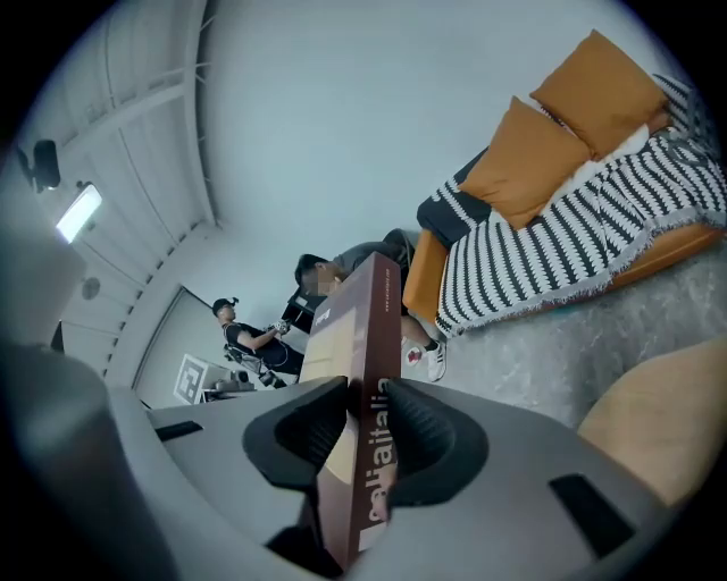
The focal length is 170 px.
Tell me how far into the scene the spot at (253, 301) sits, measured from the camera. [metres]
about 1.99 metres
Tell me how far into the scene the spot at (272, 385) sits, measured from the camera. [metres]
about 1.22 metres
Tell me how far into the scene the spot at (232, 330) sits, measured from the camera. [metres]
about 1.16 metres
Tell me how far into the scene the spot at (356, 424) sits, measured from the camera. [metres]
about 0.09 metres
Tell me how far into the scene the spot at (343, 269) sits, measured from the camera. [metres]
about 1.04 metres
Tell me how far into the scene the spot at (442, 344) sits, measured from the camera. [metres]
about 1.12 metres
How far off is the spot at (232, 330) from the spot at (442, 344)? [metres]
about 1.62 metres
What's the z-distance of the spot at (393, 232) from the camera? [metres]
about 1.25 metres
